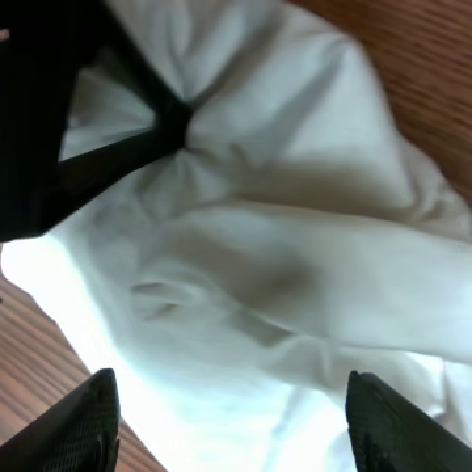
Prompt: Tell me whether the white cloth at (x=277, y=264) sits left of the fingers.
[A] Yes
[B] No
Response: [B] No

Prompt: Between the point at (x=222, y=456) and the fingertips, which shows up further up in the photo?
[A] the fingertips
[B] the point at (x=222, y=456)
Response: [A] the fingertips

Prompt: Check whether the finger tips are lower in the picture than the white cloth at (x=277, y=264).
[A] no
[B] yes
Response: [B] yes

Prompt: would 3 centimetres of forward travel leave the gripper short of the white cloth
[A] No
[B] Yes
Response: [B] Yes

